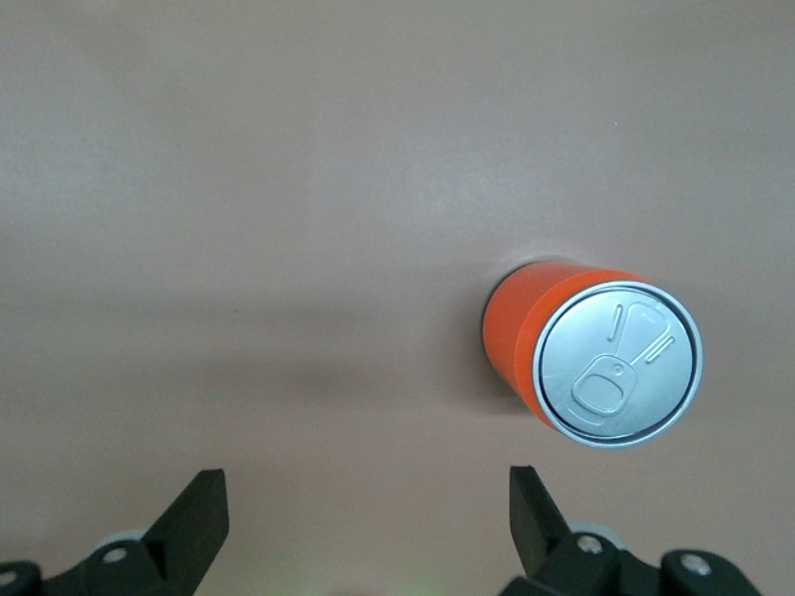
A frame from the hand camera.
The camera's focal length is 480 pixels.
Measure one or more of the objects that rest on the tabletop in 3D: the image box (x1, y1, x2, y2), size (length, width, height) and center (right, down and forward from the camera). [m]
1. orange soda can: [482, 261, 703, 448], [0.177, 0.161, 0.204], [0.201, 0.047, 0.550] m

